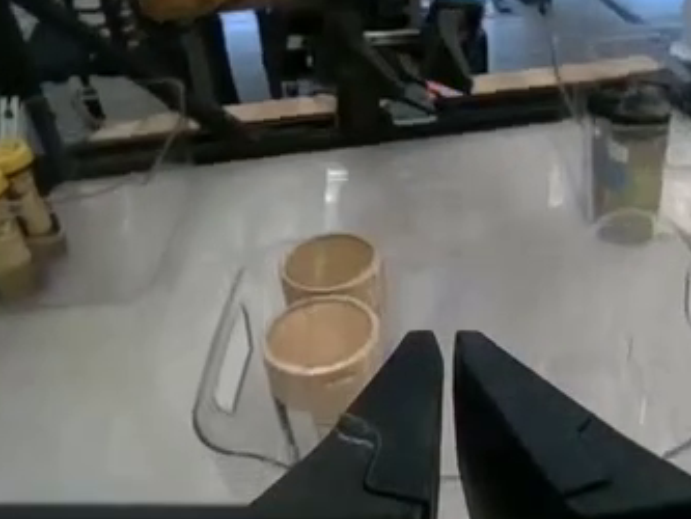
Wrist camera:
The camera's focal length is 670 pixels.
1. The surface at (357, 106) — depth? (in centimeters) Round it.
78 cm from the camera.
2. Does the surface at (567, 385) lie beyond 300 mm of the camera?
yep
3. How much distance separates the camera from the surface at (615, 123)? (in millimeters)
Maybe 551 mm.
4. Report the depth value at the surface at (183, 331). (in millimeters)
Depth: 535 mm.
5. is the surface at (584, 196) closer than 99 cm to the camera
yep
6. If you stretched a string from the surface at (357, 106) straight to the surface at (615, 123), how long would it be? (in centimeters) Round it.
Best guess: 32 cm.
